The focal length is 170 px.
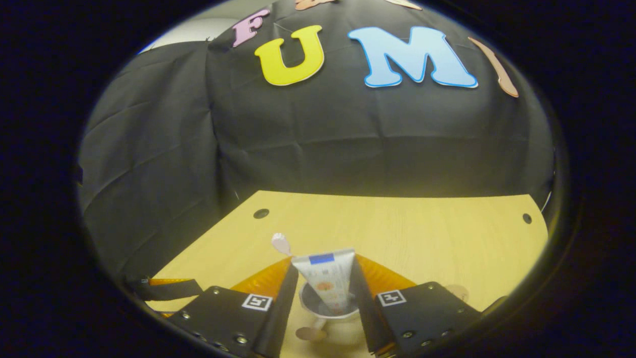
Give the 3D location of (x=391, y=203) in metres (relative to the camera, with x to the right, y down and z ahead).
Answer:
(0.201, 0.076, 0.410)

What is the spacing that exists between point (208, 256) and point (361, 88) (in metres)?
0.68

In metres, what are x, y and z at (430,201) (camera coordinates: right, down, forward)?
(0.317, 0.068, 0.375)

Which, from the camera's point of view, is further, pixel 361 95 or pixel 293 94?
pixel 293 94

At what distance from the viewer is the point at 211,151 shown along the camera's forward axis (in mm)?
686

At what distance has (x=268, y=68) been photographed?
48.3 cm

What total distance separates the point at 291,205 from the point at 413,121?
466mm

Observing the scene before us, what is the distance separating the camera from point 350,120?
0.47 meters

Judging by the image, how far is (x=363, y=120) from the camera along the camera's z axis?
45.0 centimetres

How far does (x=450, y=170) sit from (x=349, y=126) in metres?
0.35

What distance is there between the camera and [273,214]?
1.526 feet

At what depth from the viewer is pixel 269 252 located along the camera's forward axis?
31.0 cm

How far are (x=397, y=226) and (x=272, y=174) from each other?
53.8cm

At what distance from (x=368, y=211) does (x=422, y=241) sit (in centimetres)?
17.2

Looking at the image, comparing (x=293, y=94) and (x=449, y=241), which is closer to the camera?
(x=449, y=241)

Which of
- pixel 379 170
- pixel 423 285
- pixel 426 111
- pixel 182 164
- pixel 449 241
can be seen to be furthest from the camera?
pixel 182 164

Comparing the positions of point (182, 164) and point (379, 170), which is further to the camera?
point (182, 164)

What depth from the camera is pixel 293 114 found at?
1.760ft

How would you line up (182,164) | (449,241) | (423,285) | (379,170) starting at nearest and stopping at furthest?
(423,285) < (449,241) < (379,170) < (182,164)

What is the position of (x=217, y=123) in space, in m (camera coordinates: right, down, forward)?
(-0.529, -0.335, 0.696)

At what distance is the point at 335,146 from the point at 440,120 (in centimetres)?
34.8

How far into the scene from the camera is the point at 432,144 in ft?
1.21

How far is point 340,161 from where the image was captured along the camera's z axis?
0.54 m
